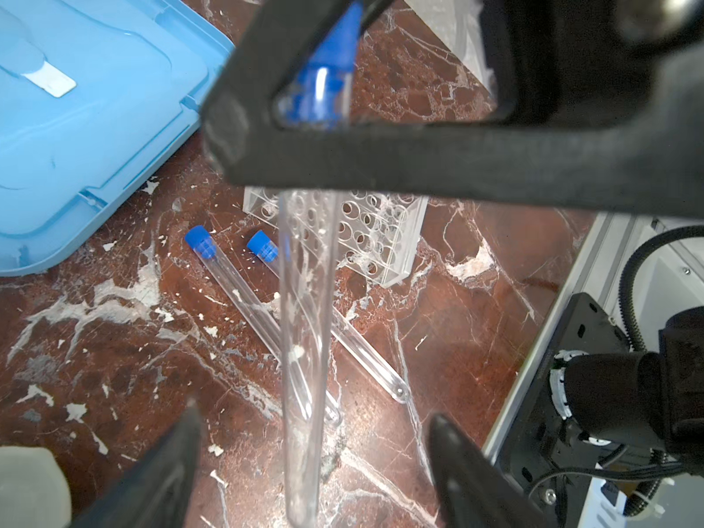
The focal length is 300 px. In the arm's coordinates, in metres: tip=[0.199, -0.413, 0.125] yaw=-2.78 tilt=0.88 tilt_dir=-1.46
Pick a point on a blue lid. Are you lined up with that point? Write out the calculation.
Blue lid: at (48, 97)
Where the gripper would land if lowered straight down: (259, 412)
Offset right in the image ≈ -0.165 m
Offset up in the image ≈ 0.196 m
Image right, in the arm's axes = (cos(yaw), sin(yaw)) = (cos(-2.78), sin(-2.78)) = (-0.935, -0.354)
Image up, in the arm's axes = (-sin(yaw), cos(yaw)) = (0.354, -0.935)
Move = offset right · image right + offset up · image up = -0.165 · (-0.935, -0.354) + 0.196 · (0.354, -0.935) = (0.224, -0.125) m
Goal = tip + move = (0.199, -0.413) + (0.224, -0.125) = (0.423, -0.538) m
Length of the move = √(0.224² + (-0.125)²) = 0.257 m
Lined up (within 0.02 m)? 0.257 ≥ 0.02, so no
